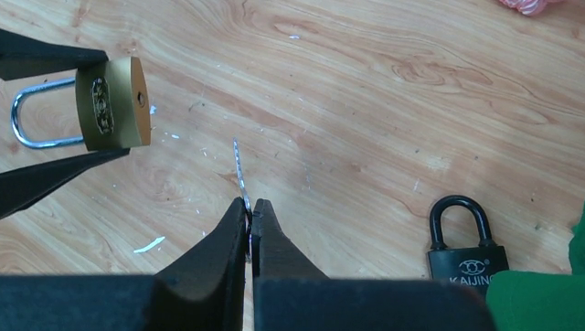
**Question:** How far off is point (107, 73) from whoever took this picture in centimeters? Number only.
**Answer:** 23.8

**Question:** How far off is point (143, 264) from whoever took this picture in centimeters? Number only.
**Answer:** 35.9

**Question:** How far off is point (214, 208) from whoever took this picture in centimeters? Number only.
**Answer:** 35.8

**Question:** How far off is point (207, 277) from whoever took this picture in centimeters? Number only.
**Answer:** 7.5

**Question:** How far off is point (275, 92) from whoever took this picture in centimeters? Number only.
**Answer:** 37.3

**Question:** How far off is point (258, 43) from whoever took this picture in centimeters? Number only.
**Answer:** 39.0

**Question:** If I drew a straight line from point (207, 277) to point (107, 73), how long would it be in centimeters? Number only.
**Answer:** 20.7

